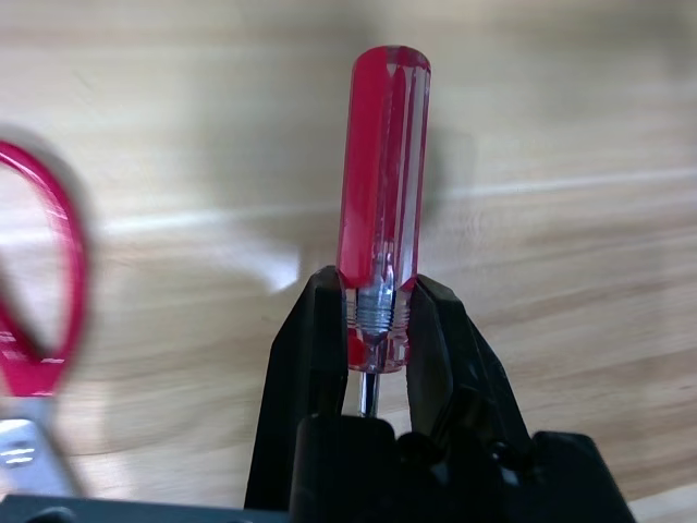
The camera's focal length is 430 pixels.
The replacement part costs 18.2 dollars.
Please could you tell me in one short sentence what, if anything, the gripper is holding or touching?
The gripper is holding a screwdriver by its red and clear handle.
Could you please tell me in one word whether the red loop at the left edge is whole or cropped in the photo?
Cropped
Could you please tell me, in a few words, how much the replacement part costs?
18.2 dollars
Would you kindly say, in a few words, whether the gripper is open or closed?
Closed on an object
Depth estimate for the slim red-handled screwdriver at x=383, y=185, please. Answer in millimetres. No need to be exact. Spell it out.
one hundred sixteen millimetres
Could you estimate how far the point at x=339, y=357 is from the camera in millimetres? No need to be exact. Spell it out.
eighty-four millimetres
